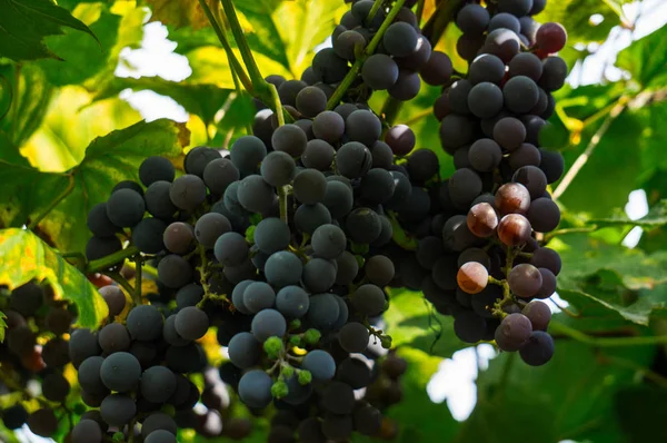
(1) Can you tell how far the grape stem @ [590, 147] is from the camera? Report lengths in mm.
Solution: 616
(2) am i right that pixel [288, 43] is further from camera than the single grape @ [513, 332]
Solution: Yes.
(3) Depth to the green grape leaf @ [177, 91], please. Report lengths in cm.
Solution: 59.1
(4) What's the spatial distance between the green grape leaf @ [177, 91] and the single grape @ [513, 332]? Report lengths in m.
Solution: 0.224
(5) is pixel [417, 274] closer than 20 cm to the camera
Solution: No.
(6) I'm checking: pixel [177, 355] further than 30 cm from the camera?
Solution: Yes.
